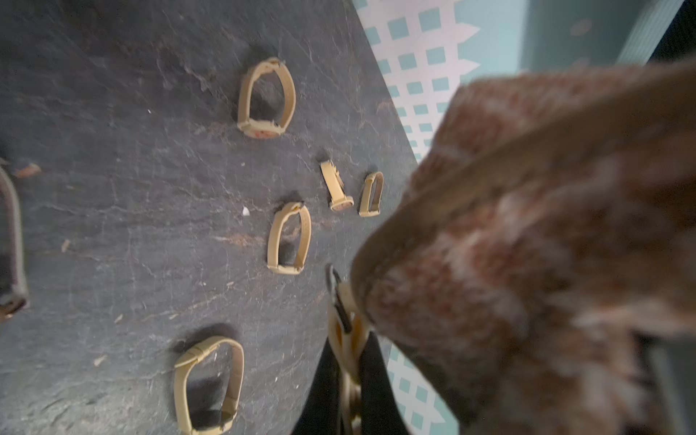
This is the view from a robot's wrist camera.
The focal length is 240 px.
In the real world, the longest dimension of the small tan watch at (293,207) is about 90 mm.
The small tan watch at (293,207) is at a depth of 312 mm.
